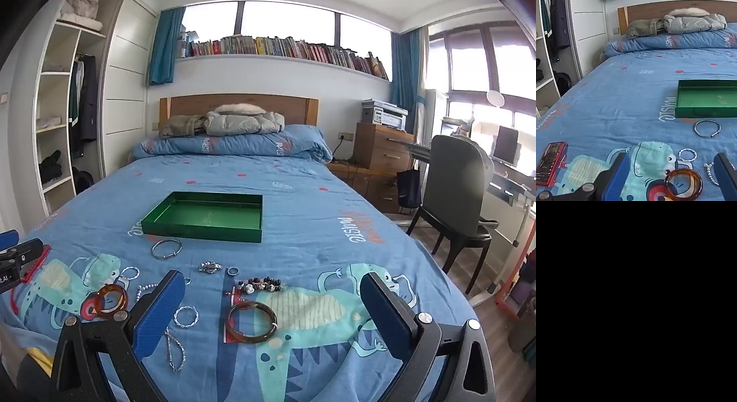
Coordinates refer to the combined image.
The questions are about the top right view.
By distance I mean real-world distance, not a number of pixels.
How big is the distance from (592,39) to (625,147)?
5.419ft

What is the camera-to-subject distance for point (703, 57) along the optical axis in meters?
1.034

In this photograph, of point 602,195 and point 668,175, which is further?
point 668,175

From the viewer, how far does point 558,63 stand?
1.590 meters

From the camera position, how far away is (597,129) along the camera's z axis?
19.18 inches

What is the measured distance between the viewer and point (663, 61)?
41.13 inches

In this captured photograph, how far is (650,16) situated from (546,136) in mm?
1756

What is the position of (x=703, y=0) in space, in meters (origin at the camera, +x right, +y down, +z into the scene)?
(0.708, -1.196, 1.506)

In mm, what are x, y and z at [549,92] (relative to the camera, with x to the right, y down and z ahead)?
(-842, -88, 1379)

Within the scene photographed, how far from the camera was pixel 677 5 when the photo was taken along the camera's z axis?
1.630 metres

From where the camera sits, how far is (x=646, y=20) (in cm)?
150.7

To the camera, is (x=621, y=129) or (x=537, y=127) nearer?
(x=621, y=129)

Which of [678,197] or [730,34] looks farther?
[730,34]

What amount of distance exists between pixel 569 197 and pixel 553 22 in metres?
1.603

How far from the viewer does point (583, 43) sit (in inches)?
63.04

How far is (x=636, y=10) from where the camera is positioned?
179.2 cm

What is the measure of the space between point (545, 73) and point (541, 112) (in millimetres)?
375

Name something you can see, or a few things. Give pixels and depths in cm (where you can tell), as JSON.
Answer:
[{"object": "red phone", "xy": [548, 163], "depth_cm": 39.9}, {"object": "green tray", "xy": [723, 112], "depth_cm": 40.1}, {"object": "silver bangle", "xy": [706, 128]}, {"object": "amber bangle", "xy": [684, 186]}]
